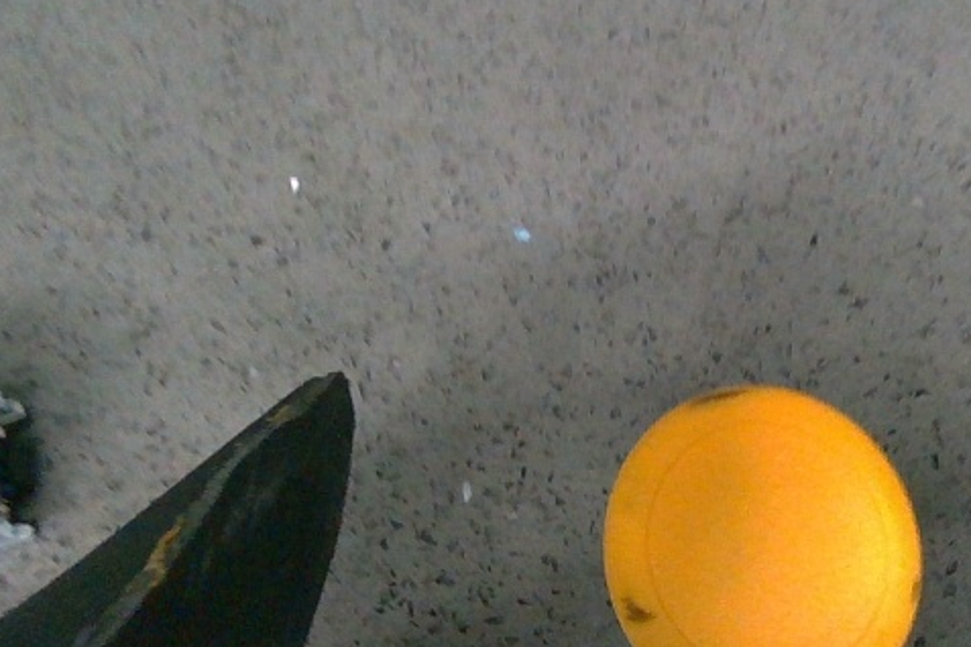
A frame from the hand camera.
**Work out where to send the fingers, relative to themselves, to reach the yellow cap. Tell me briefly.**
About 0.8 cm right, 0.3 cm down and 2.0 cm back.

